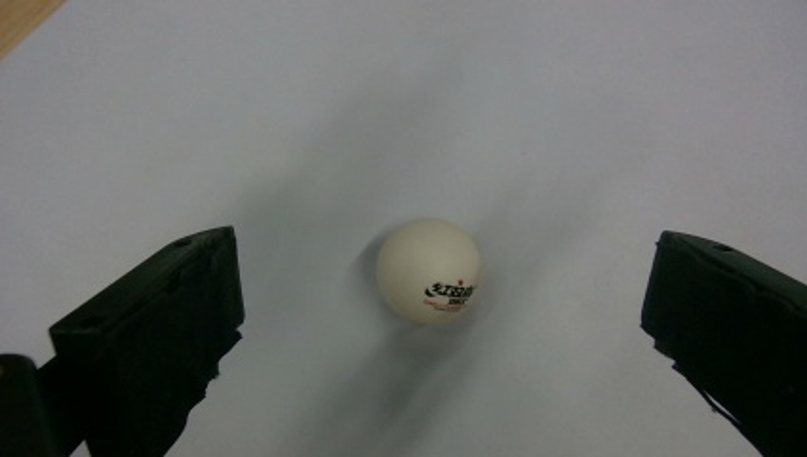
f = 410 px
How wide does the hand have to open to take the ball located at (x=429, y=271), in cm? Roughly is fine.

4 cm

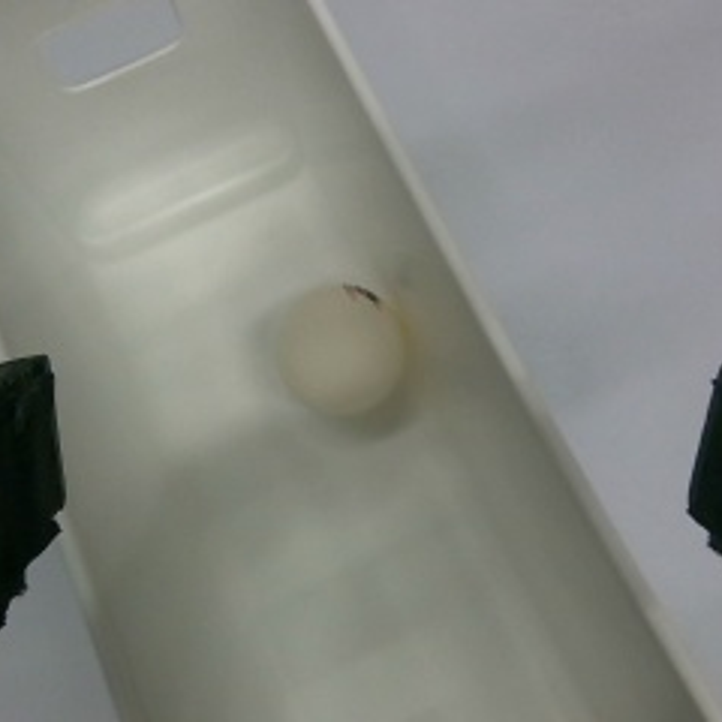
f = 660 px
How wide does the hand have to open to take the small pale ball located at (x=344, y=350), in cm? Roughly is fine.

4 cm

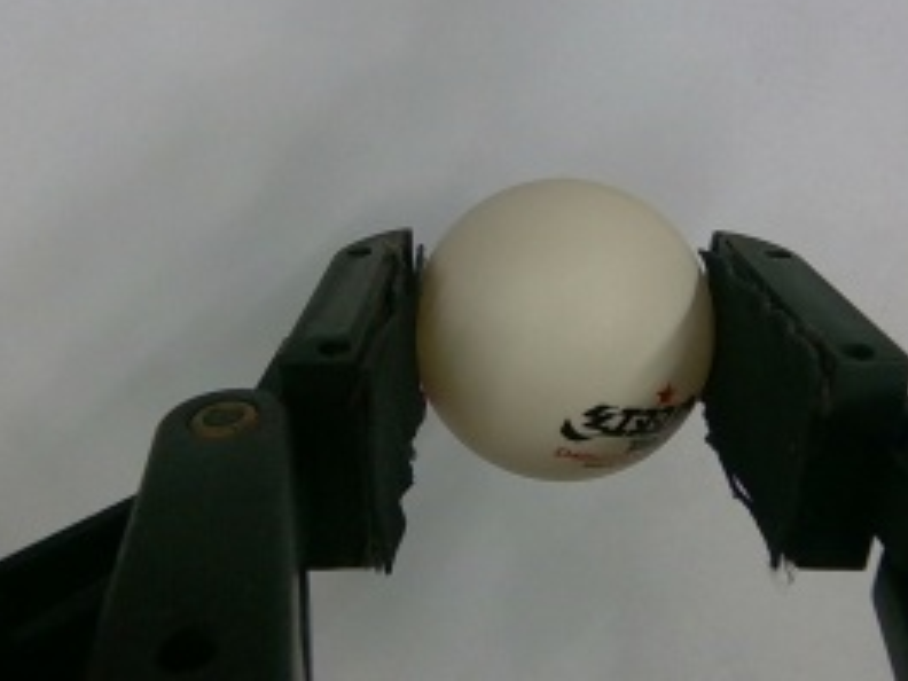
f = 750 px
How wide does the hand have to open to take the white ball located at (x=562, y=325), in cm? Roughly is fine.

3 cm

